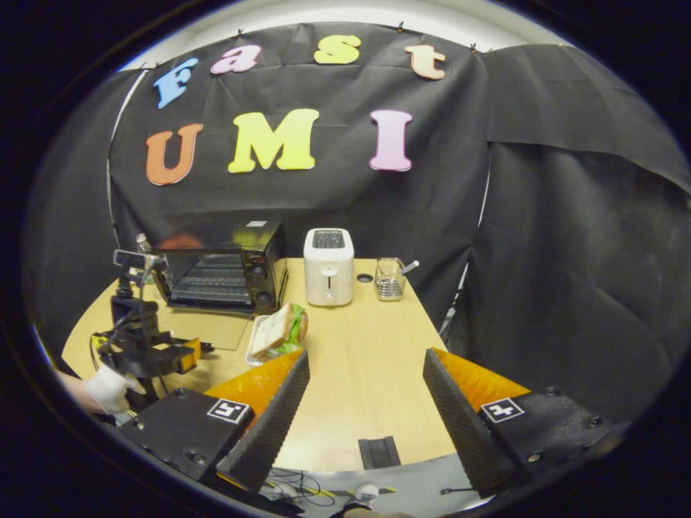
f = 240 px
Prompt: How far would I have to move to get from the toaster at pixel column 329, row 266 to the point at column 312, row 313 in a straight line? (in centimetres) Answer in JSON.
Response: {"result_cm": 15}

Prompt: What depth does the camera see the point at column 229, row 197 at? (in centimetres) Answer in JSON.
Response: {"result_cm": 85}

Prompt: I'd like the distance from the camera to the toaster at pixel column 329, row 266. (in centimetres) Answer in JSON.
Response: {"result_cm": 55}

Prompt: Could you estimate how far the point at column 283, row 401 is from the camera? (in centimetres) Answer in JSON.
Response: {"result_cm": 9}

